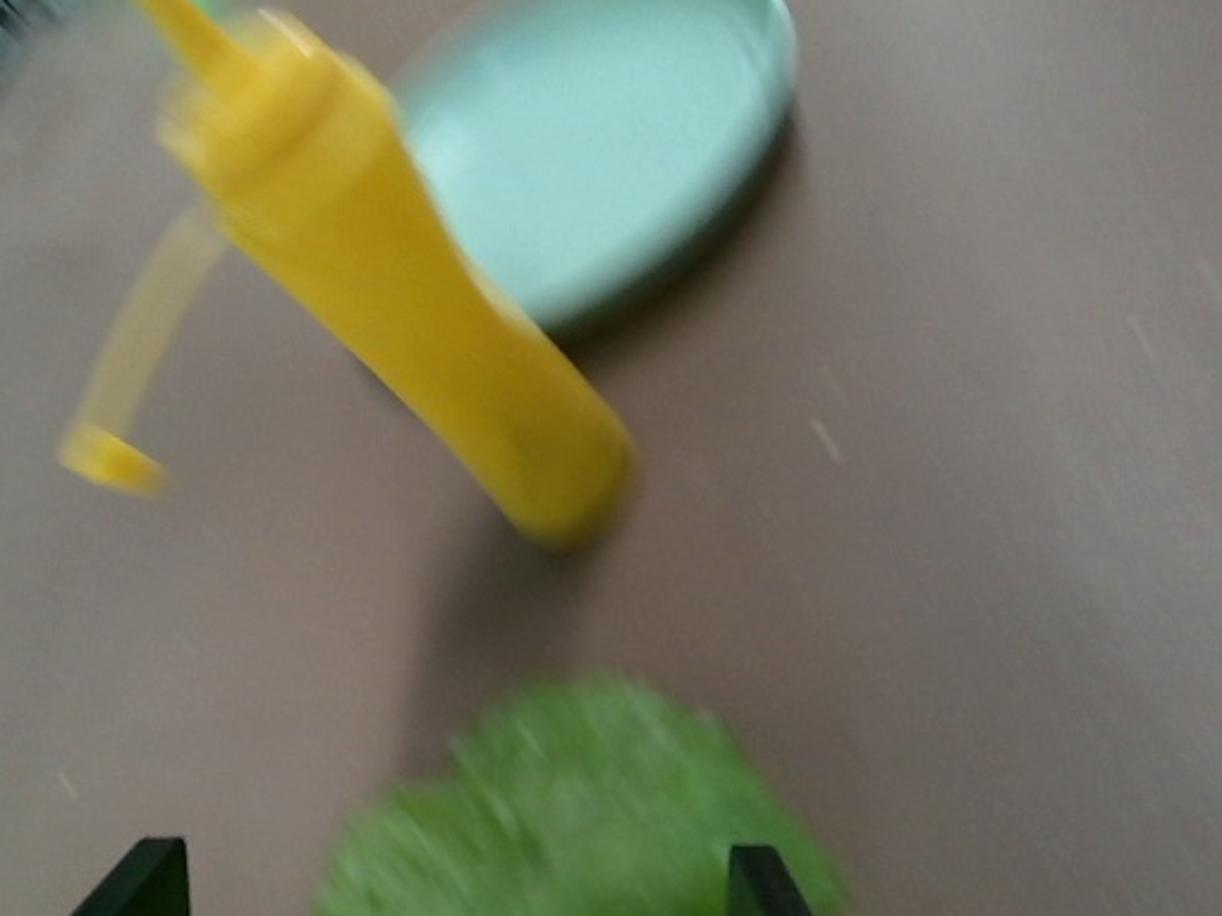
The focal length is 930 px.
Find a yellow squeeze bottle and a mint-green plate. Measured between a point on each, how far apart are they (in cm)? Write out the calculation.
Yellow squeeze bottle: pixel (285, 130), depth ~ 17.4 cm
Mint-green plate: pixel (594, 123), depth ~ 37.2 cm
Difference across the image ~ 11.4 cm
Depth difference = 37.2 - 17.4 = 19.8 cm
Total distance = sqrt(difference across the image**2 + depth difference**2) = sqrt(11.4**2 + 19.8**2) = 22.8 cm
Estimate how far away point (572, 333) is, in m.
0.316
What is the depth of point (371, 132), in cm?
18.4
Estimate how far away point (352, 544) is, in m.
0.326
